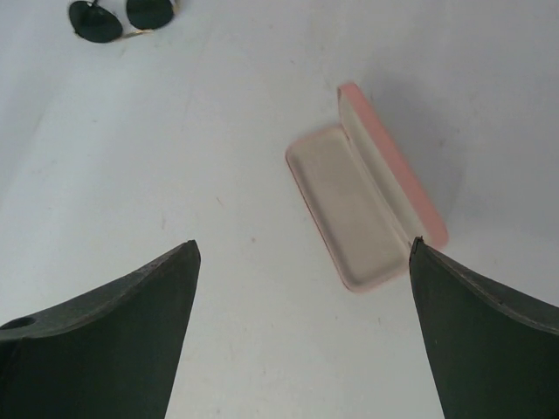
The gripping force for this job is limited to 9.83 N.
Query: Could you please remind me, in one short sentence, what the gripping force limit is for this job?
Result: The gripping force limit is 9.83 N.
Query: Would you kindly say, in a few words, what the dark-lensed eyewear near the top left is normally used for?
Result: Shielding eyes from bright light
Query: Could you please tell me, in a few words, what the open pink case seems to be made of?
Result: Probably smooth plastic
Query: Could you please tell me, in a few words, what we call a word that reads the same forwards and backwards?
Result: It's a palindrome
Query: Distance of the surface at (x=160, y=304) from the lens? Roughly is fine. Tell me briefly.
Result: About 11 centimetres.
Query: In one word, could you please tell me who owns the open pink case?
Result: Unknown
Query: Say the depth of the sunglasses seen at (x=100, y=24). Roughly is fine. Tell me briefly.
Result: The camera is 50 centimetres from the sunglasses seen at (x=100, y=24).
